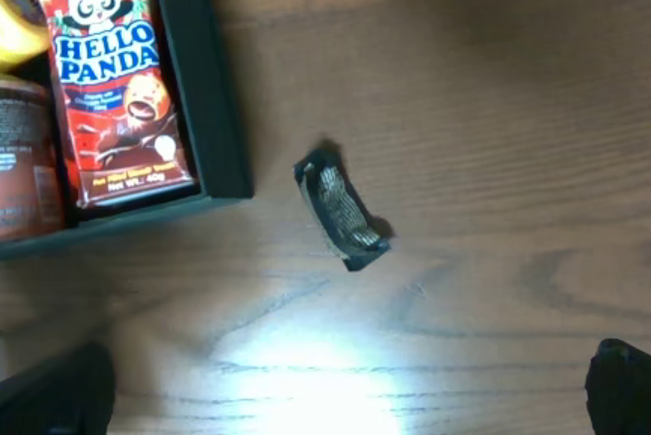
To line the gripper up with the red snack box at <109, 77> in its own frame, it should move 12.8 cm left and 2.4 cm up.
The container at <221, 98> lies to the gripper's left.
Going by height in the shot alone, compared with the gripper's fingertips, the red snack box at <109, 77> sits higher.
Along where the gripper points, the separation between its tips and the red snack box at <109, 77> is 18.7 cm.
